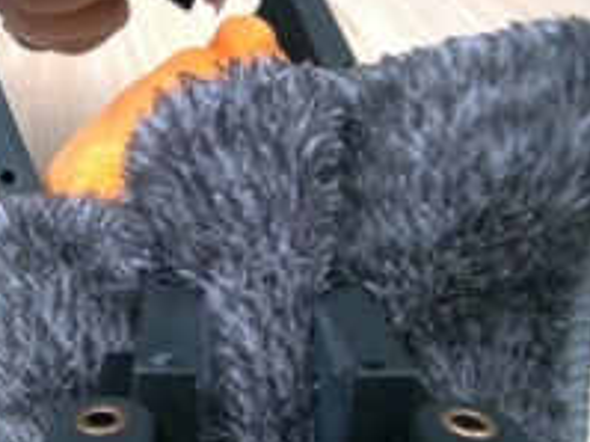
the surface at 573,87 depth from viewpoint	0.09 m
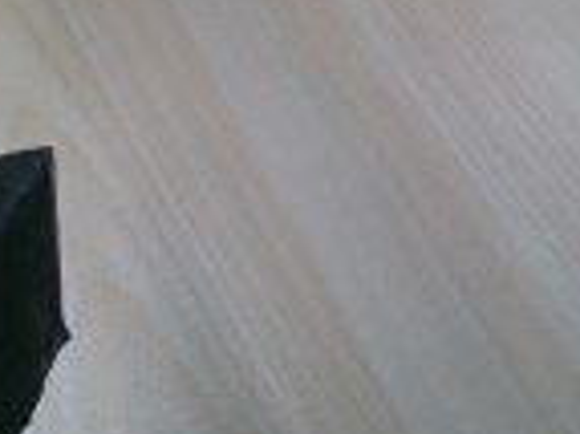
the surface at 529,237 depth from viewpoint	0.16 m
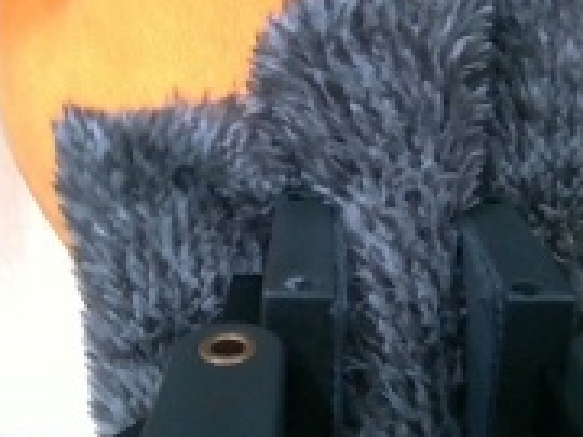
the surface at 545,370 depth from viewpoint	0.07 m
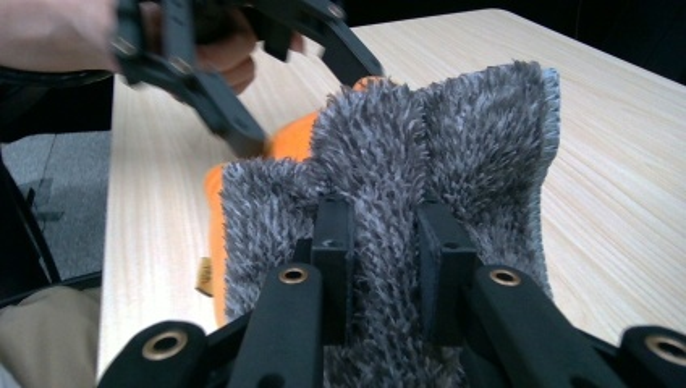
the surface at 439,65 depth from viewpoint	0.43 m
